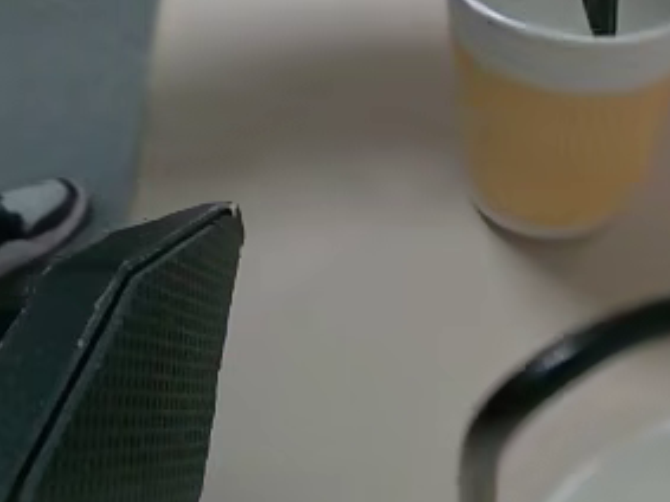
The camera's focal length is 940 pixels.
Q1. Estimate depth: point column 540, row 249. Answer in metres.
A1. about 0.285 m

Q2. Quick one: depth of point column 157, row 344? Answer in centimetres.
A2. about 8.1 cm

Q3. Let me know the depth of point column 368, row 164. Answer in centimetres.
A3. about 31.1 cm

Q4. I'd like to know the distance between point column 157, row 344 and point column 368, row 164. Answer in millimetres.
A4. about 234 mm

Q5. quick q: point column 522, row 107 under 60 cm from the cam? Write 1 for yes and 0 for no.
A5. 1

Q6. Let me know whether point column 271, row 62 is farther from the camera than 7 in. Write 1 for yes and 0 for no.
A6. 1

